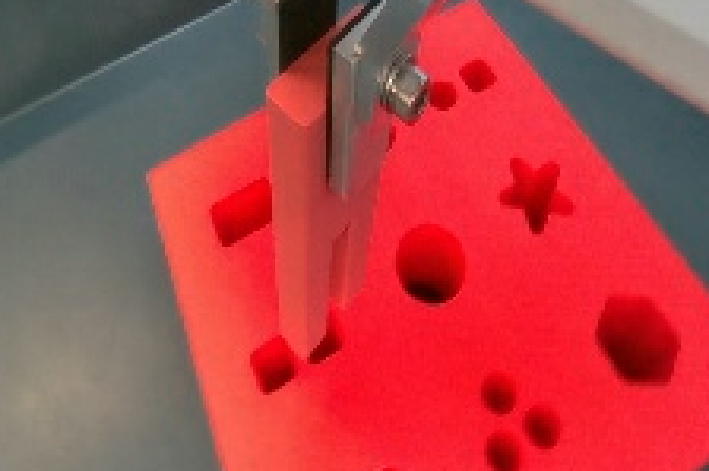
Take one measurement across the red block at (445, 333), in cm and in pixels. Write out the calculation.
Real size ≈ 22.5 cm
Opposite edges: (219, 453), (650, 225)
Apparent size = sqrt((650 - 219)^2 + (453 - 225)^2) = 488 px
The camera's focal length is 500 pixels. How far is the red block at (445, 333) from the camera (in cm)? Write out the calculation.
Depth = focal length * real size / apparent size = 500 * 22.5 / 488 = 23.1 cm
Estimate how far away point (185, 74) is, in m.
0.392
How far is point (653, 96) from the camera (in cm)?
33.9
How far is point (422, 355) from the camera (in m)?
0.230
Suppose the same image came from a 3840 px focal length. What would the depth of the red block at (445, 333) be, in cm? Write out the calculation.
Depth = focal length * real size / apparent size = 3840 * 22.5 / 488 = 177.0 cm
